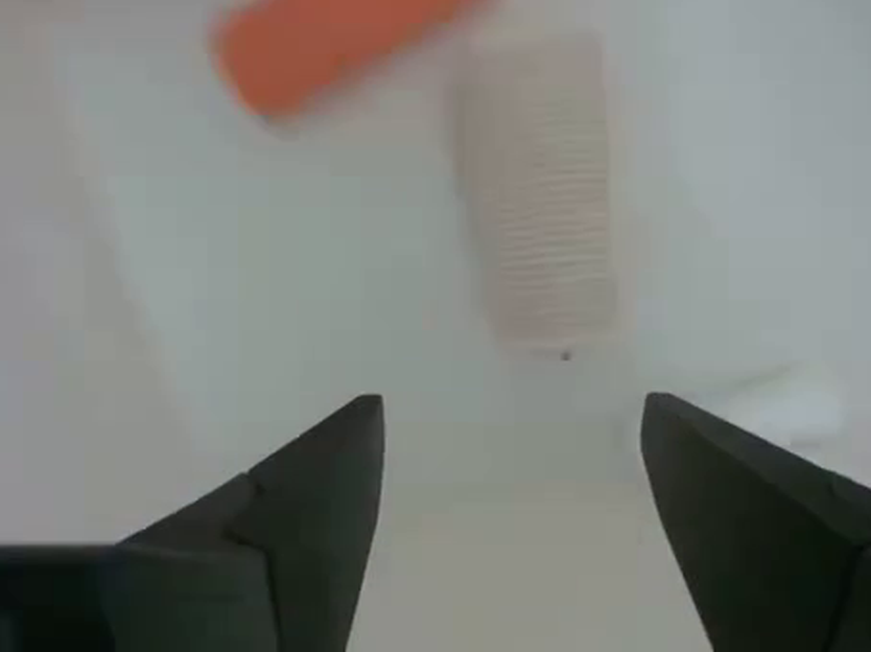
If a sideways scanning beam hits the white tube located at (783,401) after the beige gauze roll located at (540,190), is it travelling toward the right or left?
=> right
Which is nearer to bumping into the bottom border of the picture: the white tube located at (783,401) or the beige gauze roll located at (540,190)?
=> the white tube
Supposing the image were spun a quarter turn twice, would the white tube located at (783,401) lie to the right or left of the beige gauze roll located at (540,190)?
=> left
